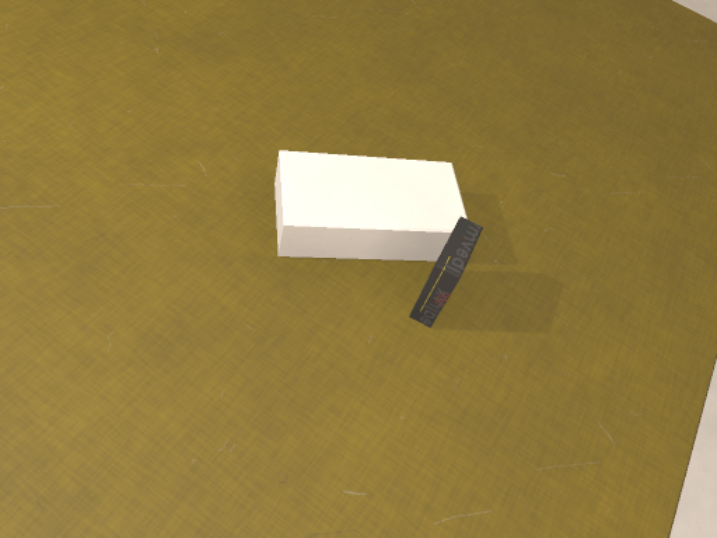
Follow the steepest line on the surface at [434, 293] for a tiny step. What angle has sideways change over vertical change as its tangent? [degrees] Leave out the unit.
0
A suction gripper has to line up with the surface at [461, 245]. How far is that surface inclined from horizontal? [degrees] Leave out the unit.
0
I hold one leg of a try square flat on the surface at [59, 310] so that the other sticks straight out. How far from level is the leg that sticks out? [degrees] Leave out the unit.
90
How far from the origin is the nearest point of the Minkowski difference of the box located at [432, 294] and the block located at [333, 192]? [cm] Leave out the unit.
0.6
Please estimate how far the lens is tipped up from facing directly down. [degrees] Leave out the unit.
38
